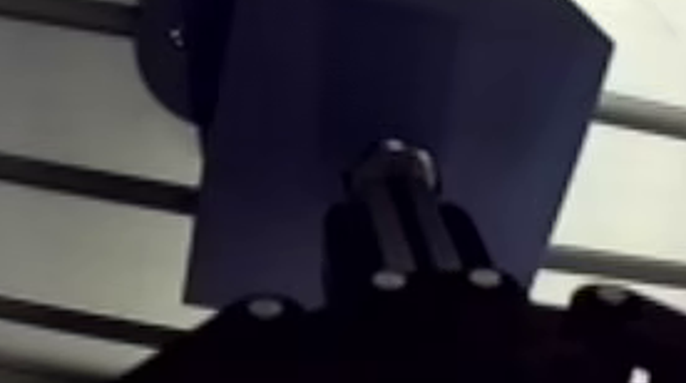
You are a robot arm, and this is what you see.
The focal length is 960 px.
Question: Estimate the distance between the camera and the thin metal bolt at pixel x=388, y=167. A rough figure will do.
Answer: I'd say 179 mm.

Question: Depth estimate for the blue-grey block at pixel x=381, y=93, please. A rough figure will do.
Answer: 182 mm from the camera.

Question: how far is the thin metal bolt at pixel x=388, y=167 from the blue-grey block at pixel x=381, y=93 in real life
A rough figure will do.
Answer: Looks like 15 mm.

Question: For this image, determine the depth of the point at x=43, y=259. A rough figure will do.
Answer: It's about 276 mm away.

